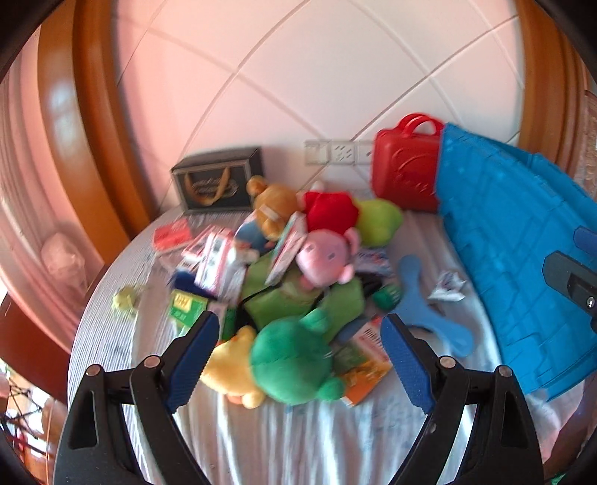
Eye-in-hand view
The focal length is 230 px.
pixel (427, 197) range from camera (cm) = 55.9
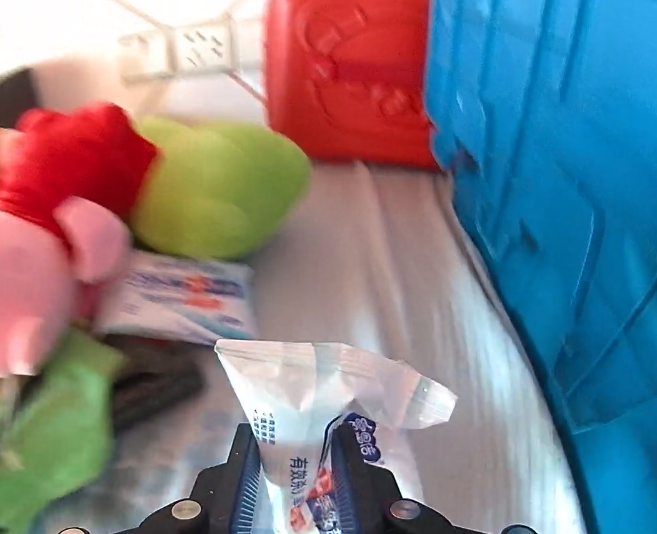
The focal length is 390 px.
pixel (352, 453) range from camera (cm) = 9.4
